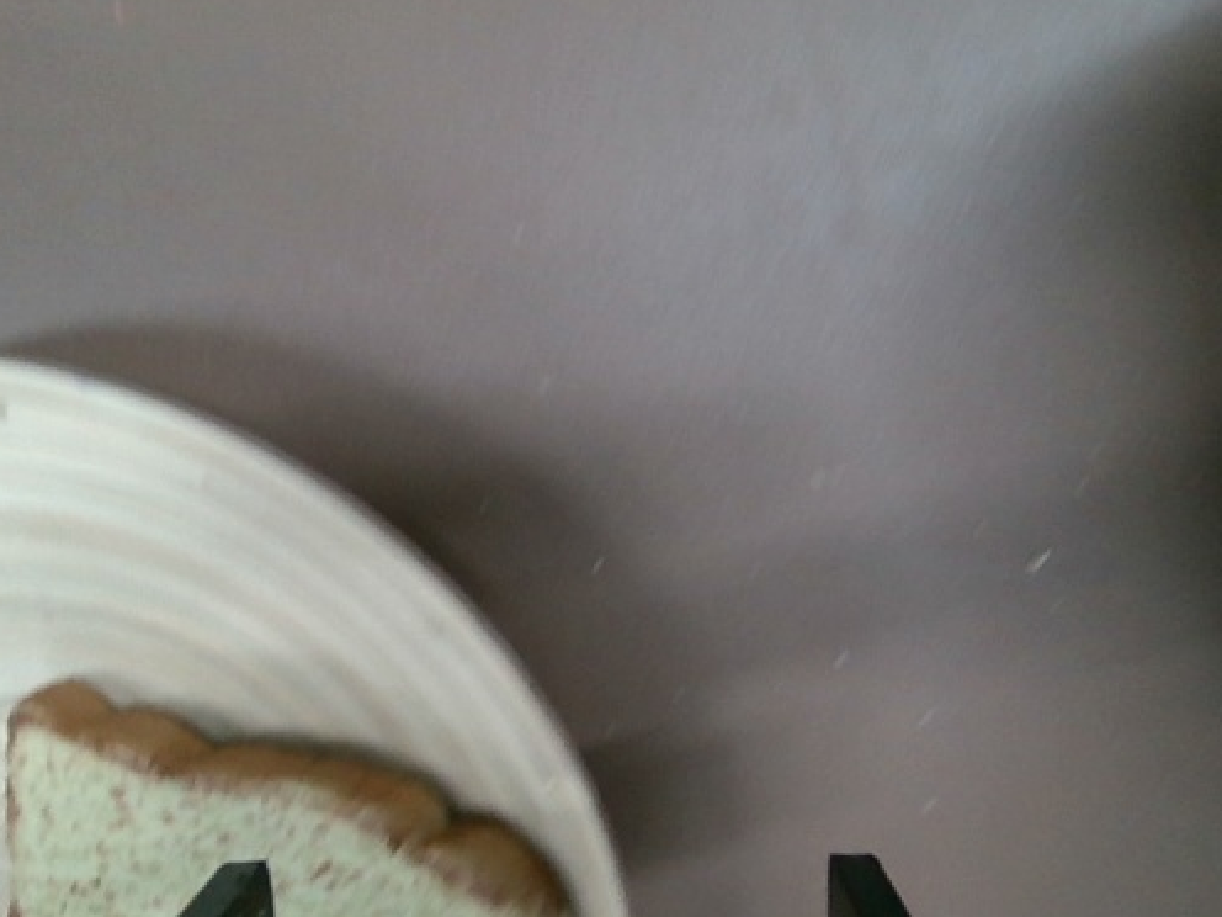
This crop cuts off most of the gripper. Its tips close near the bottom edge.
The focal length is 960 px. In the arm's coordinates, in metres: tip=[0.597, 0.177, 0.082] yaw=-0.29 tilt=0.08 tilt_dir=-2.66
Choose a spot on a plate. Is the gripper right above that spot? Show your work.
Plate: pixel (30, 526)
Where the gripper would land: (573, 773)
Gap right in the picture: about -0.120 m
Gap up in the picture: about 0.053 m
Picture right, in the arm's axes = (cos(yaw), sin(yaw)) = (cos(-0.29), sin(-0.29)) = (0.958, -0.286)
Picture up, in the arm's axes = (-sin(yaw), cos(yaw)) = (0.286, 0.958)
Move = gap right * picture right + gap up * picture up = -0.120 * (0.958, -0.286) + 0.053 * (0.286, 0.958) = (-0.100, 0.085) m
Target = tip + move = (0.597, 0.177) + (-0.100, 0.085) = (0.497, 0.262) m
Distance to move = sqrt((-0.100)^2 + 0.085^2) = 0.131 m
Lined up (within 0.02 m)? 0.131 >= 0.02, so no
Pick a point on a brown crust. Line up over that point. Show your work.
Brown crust: pixel (479, 856)
Where the gripper would land: (573, 773)
Gap right in the picture: about -0.021 m
Gap up in the picture: about -0.018 m
Picture right, in the arm's axes = (cos(yaw), sin(yaw)) = (cos(-0.29), sin(-0.29)) = (0.958, -0.286)
Picture up, in the arm's axes = (-sin(yaw), cos(yaw)) = (0.286, 0.958)
Move = gap right * picture right + gap up * picture up = -0.021 * (0.958, -0.286) + (-0.018) * (0.286, 0.958) = (-0.025, -0.011) m
Target = tip + move = (0.597, 0.177) + (-0.025, -0.011) = (0.572, 0.166) m
Distance to move = sqrt((-0.025)^2 + (-0.011)^2) = 0.027 m
Already lined up (within 0.02 m)? 0.027 >= 0.02, so no
